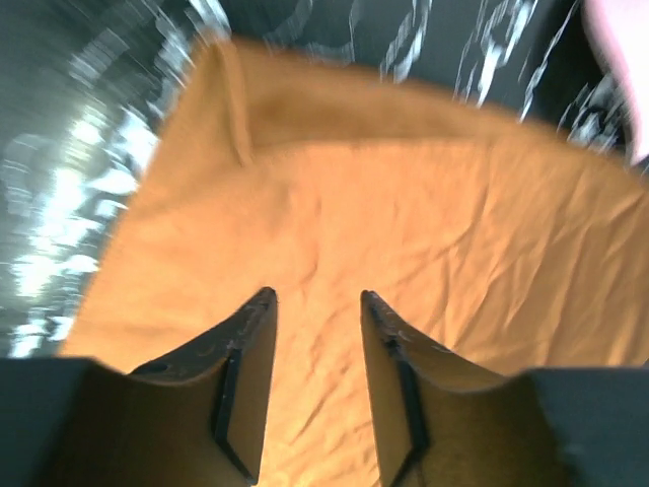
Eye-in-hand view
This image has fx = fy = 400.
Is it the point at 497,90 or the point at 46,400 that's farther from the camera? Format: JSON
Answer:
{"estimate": "point at 497,90"}
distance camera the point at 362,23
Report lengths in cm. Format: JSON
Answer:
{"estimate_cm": 20.8}
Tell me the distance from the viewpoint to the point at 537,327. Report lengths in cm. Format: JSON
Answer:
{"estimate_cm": 33.3}
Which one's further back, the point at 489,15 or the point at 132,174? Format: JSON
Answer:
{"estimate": "point at 489,15"}
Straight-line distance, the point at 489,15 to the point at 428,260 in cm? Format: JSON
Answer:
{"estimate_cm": 15.3}
